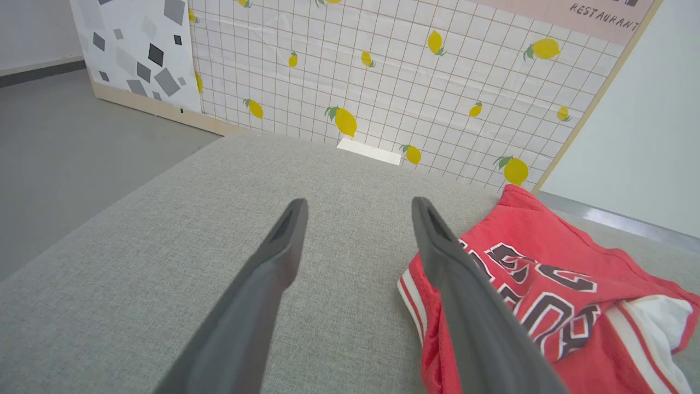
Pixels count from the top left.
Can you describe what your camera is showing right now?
Two dark gripper fingers reach over a grey surface with a crumpled red, white and black garment on the right, and a white grid panel printed with lemons stands behind.
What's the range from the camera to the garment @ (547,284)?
18.1 cm.
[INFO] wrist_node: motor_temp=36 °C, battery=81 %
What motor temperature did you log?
36 °C
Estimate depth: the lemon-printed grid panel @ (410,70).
77.9 cm.
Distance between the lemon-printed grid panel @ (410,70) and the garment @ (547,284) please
72.5 cm.
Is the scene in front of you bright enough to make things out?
Yes, the scene is evenly and brightly lit, though the picture looks a little soft and hazy.
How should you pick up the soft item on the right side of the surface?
Pinch a raised fold of the fabric between the fingers and lift slowly so it doesn't snag.
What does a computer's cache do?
It keeps frequently used data close at hand so it can be reached faster.
